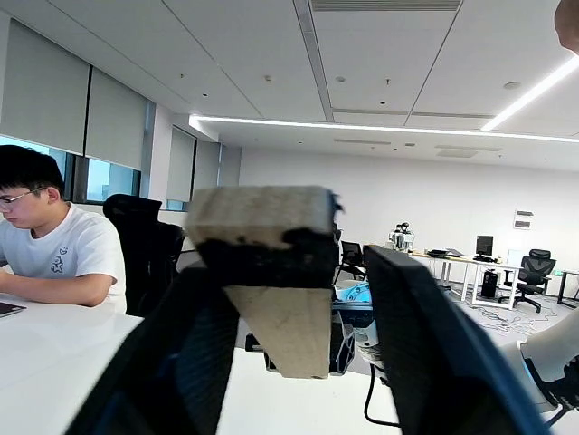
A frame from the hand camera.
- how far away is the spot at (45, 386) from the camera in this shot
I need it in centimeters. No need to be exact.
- about 49 cm
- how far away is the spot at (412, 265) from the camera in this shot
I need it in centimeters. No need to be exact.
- about 7 cm
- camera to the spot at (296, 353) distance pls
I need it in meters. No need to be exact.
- about 0.12 m
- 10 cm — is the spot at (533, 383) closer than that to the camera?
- nope
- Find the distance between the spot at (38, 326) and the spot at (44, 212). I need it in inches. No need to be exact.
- about 16 in
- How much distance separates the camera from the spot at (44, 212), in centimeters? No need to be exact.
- about 90 cm
